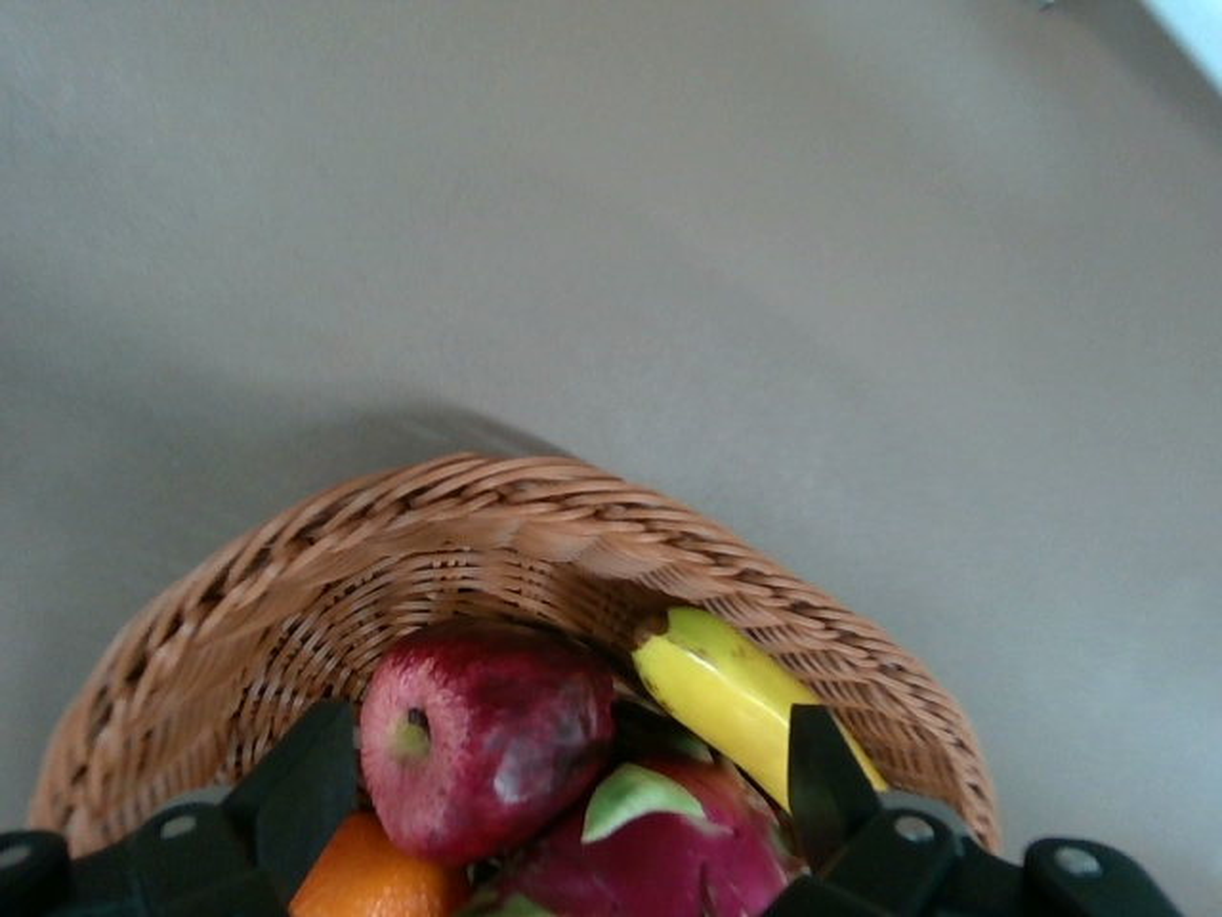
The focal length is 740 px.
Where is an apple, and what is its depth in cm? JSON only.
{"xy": [485, 715], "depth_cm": 21.2}
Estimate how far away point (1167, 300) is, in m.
0.35
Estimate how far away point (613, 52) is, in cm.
25.9
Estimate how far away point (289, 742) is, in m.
0.13
